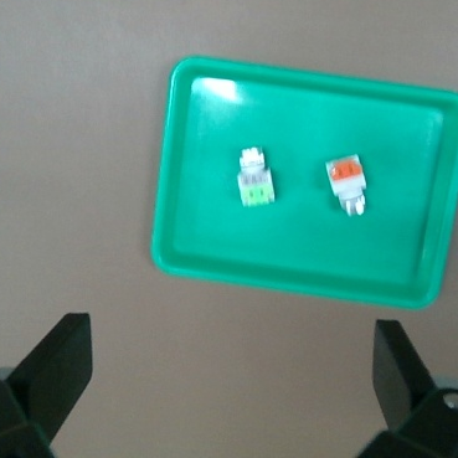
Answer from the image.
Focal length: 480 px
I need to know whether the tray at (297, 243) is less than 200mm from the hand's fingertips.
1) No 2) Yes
1) No

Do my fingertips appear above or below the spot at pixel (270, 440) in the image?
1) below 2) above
2) above

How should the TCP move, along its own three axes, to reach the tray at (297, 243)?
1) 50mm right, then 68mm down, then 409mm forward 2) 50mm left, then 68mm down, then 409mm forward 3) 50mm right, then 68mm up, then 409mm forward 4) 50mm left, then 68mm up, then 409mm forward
1) 50mm right, then 68mm down, then 409mm forward

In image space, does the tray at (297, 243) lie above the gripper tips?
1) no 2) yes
2) yes

